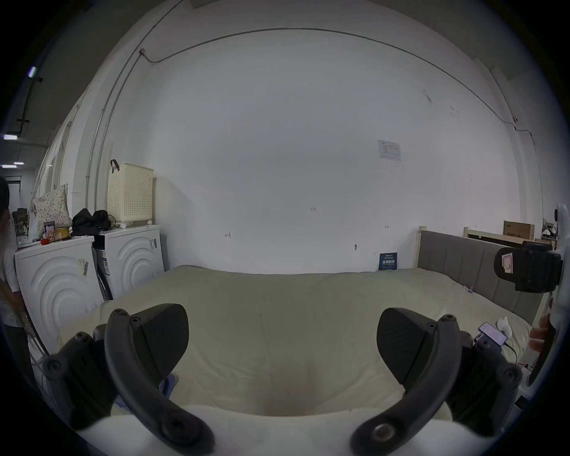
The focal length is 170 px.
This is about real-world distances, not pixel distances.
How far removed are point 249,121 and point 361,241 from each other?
1.30 m

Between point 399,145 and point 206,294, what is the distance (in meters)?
1.79

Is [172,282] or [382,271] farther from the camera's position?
[382,271]

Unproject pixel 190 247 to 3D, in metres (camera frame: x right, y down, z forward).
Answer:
(-0.803, 0.156, 1.271)

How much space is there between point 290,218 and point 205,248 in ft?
2.37

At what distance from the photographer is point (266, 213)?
1.22m

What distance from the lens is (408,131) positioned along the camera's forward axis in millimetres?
1091

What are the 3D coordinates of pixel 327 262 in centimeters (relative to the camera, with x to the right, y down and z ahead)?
(31.5, 25.3, 122.4)

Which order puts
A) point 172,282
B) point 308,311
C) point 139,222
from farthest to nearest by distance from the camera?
point 139,222 → point 172,282 → point 308,311

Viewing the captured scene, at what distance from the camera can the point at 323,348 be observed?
0.45 meters

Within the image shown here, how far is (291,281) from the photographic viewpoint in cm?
104.5

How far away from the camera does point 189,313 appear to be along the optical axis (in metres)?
0.59

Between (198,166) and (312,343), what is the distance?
1.42m

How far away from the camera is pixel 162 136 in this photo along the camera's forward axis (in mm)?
1198

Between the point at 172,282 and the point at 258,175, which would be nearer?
the point at 172,282

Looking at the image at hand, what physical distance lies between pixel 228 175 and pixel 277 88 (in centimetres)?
89.2

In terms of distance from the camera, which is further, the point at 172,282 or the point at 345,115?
the point at 345,115

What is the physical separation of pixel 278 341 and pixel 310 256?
2.591ft

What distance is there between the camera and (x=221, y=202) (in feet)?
4.02

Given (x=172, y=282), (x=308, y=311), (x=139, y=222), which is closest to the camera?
(x=308, y=311)

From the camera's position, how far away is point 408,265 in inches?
47.05

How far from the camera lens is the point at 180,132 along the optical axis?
119.0cm

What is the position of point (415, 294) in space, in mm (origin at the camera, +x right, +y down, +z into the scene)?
(711, 359, 699)
